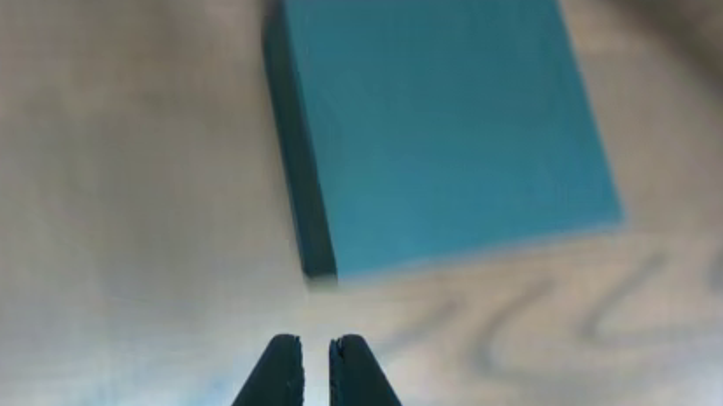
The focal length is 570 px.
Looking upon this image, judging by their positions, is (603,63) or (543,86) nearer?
(543,86)

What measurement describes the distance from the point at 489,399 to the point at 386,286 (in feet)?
0.36

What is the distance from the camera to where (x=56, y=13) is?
376 millimetres

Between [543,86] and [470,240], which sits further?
[543,86]

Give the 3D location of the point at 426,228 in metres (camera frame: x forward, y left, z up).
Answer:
(0.345, -0.038, -0.015)

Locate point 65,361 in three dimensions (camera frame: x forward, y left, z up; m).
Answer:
(0.344, 0.183, -0.098)

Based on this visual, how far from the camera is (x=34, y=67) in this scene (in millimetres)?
366

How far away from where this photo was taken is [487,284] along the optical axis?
0.44 meters

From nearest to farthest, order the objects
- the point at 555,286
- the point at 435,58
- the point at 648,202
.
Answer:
the point at 435,58 < the point at 555,286 < the point at 648,202

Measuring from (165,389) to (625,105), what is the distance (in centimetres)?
44.1

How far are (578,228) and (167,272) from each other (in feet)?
0.89

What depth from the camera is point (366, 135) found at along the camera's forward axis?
1.127ft

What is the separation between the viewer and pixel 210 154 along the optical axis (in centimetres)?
39.4

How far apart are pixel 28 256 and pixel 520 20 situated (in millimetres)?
361

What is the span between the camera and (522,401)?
0.43 m

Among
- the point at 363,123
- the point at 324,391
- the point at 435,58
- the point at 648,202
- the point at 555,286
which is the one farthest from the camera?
the point at 648,202

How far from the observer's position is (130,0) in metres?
0.39

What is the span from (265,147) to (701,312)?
1.267 ft

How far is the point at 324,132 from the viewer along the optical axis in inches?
13.22

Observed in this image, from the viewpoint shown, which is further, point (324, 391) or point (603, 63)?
point (603, 63)

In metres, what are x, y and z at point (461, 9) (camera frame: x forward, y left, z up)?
(0.380, -0.067, 0.130)

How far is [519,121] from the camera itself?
378 mm

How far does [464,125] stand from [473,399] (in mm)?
199
